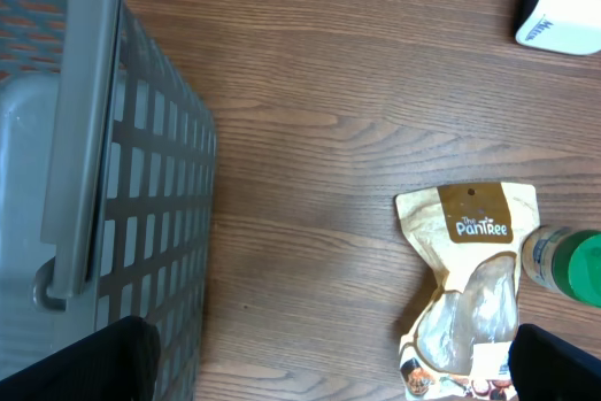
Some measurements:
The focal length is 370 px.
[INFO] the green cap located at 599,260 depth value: 320 mm
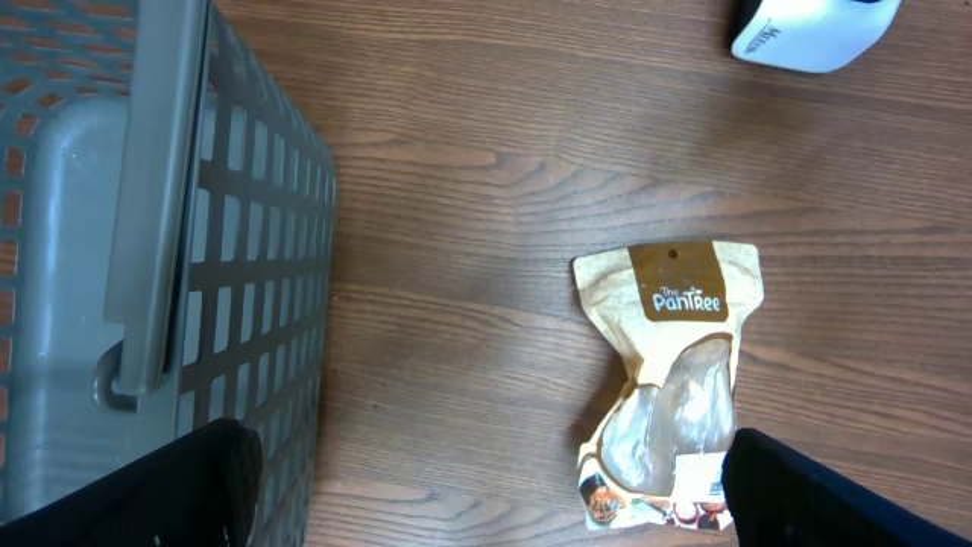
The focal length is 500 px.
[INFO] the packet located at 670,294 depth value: 375 mm
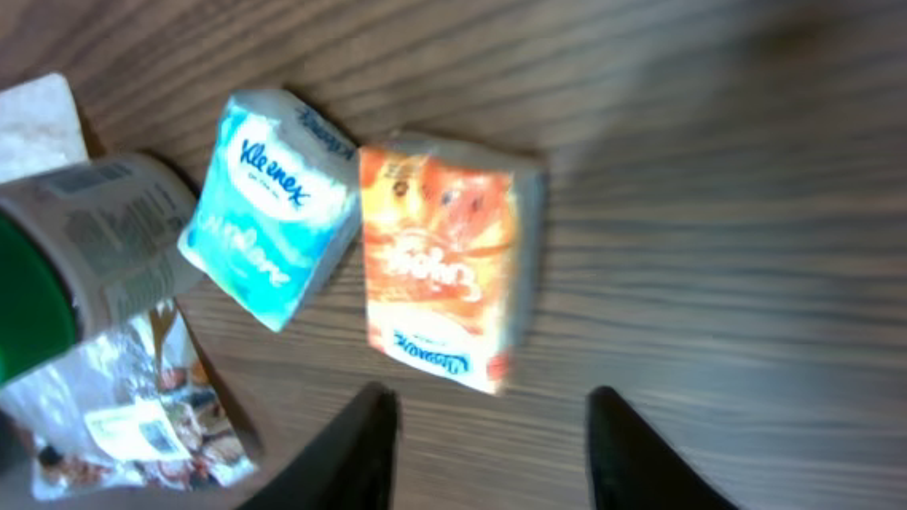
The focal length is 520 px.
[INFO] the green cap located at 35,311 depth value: 168 mm
